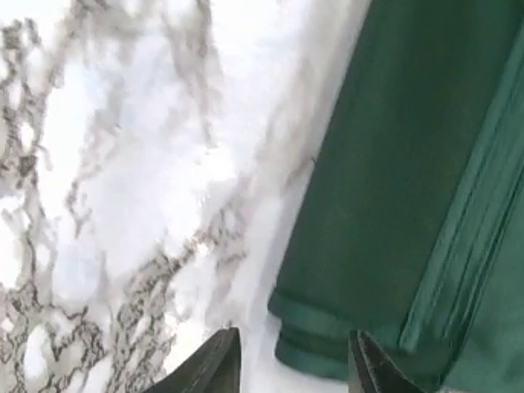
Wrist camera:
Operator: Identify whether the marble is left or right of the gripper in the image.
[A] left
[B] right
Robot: [A]
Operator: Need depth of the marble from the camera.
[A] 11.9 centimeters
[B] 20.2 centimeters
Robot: [B]
